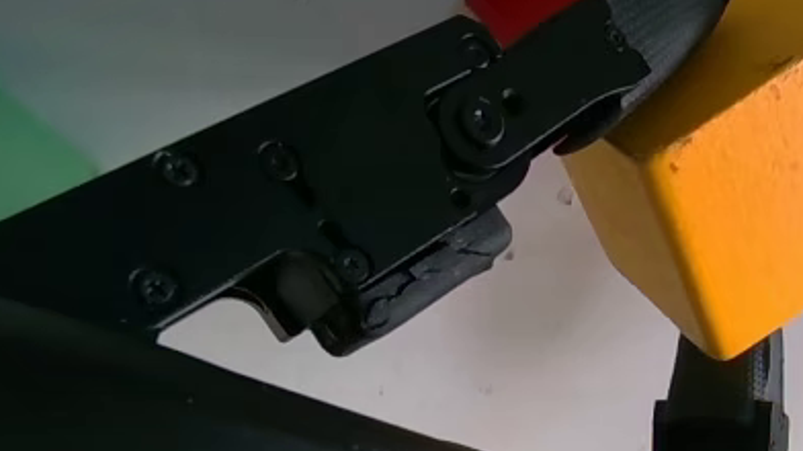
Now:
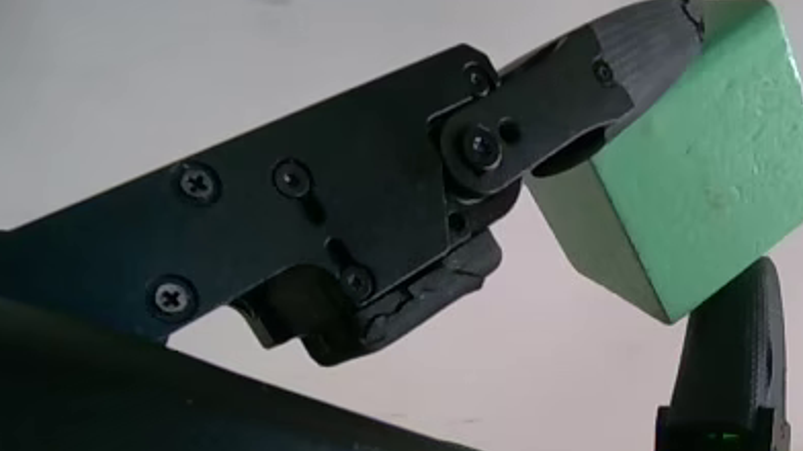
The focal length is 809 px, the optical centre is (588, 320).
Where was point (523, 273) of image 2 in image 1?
out of view
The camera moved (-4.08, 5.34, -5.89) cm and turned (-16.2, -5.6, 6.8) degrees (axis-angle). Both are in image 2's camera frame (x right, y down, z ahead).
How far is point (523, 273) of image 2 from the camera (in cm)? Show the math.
Match in image 1: out of view, so can't triangulate
Depth by eye ≈ 40.6 cm
